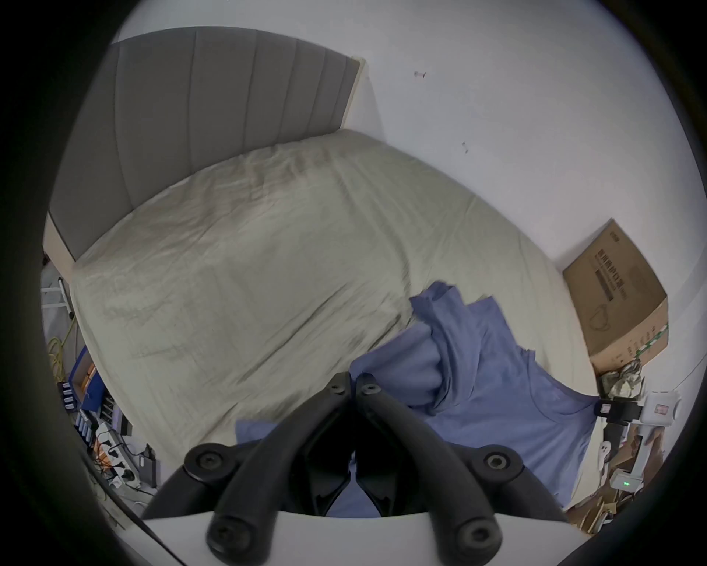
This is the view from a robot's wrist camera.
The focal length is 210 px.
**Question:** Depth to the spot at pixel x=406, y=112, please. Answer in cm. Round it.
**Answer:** Somewhere near 74 cm.

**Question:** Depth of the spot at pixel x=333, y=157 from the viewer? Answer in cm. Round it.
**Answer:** Depth: 56 cm.

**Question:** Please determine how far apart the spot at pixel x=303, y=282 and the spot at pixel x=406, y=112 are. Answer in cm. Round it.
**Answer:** Roughly 97 cm in a straight line.

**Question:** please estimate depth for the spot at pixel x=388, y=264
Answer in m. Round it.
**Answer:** Depth: 0.35 m.

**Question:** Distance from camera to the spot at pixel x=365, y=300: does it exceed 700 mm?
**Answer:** no

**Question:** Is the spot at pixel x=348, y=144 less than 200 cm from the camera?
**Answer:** yes

